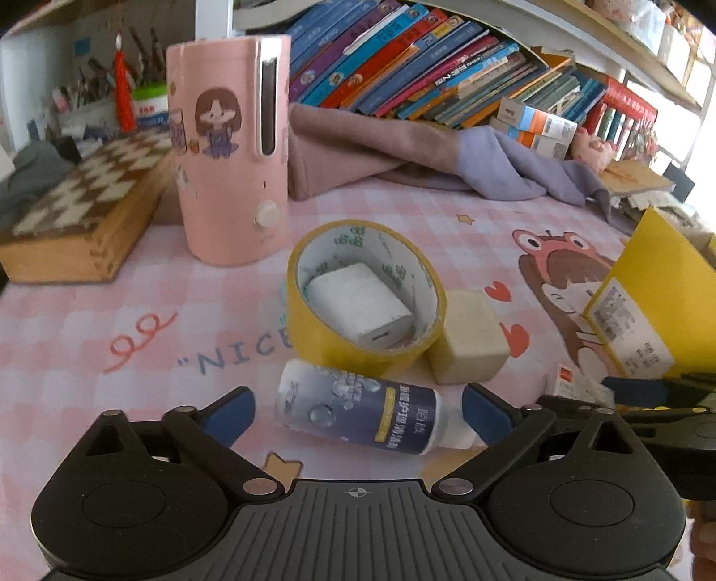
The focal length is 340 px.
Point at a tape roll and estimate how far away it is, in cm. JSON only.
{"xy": [336, 245], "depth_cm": 19.8}
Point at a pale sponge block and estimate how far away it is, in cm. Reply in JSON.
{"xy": [470, 350], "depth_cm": 17.5}
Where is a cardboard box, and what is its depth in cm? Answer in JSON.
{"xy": [523, 118], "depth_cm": 38.9}
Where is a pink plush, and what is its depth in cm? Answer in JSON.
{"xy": [590, 150], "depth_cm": 41.2}
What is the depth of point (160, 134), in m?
0.321
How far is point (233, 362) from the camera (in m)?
0.183
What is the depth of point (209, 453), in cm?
6.9
